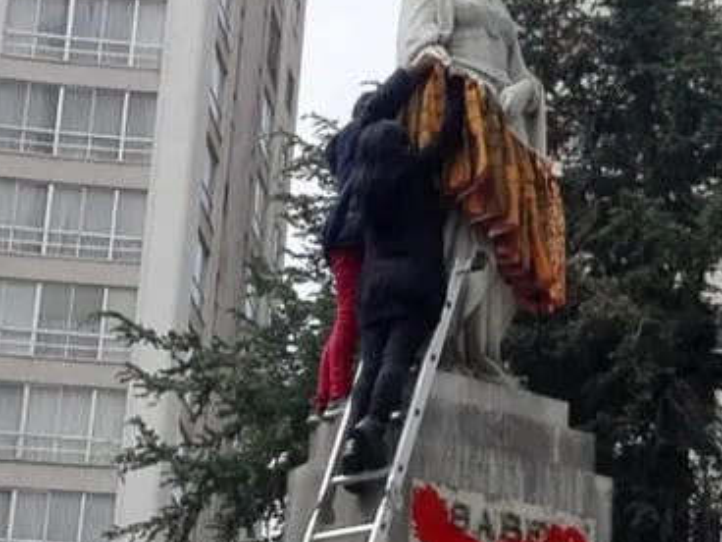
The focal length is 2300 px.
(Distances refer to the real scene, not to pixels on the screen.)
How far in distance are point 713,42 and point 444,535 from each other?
13.7 metres

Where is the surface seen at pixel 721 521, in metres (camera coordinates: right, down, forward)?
(3.40, 2.36, 21.61)

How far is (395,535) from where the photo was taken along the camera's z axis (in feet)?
33.1

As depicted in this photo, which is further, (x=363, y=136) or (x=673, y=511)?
(x=673, y=511)

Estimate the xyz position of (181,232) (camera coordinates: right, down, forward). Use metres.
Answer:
(-3.59, -0.77, 46.21)

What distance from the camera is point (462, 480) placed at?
1048 cm

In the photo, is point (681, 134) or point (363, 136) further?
point (681, 134)

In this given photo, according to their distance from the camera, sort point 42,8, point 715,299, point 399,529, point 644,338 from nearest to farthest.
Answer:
point 399,529, point 644,338, point 715,299, point 42,8

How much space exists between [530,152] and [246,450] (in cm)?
1099

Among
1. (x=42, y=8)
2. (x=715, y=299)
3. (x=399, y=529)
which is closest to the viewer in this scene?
(x=399, y=529)

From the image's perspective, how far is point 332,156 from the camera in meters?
11.4

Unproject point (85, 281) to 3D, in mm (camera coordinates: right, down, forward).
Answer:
(-5468, 213, 45924)

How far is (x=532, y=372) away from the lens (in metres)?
21.3

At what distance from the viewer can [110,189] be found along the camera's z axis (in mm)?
46667

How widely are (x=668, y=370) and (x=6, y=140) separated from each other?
28.1 m

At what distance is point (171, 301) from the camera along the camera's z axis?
4567 cm

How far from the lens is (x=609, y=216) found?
22.1 metres

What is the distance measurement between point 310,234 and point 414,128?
42.3 ft

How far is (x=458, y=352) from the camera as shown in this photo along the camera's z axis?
10.9 metres

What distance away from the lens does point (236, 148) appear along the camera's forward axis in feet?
169

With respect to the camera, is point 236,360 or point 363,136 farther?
point 236,360

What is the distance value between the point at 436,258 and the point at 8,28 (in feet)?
124

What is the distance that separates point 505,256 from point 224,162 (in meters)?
39.5
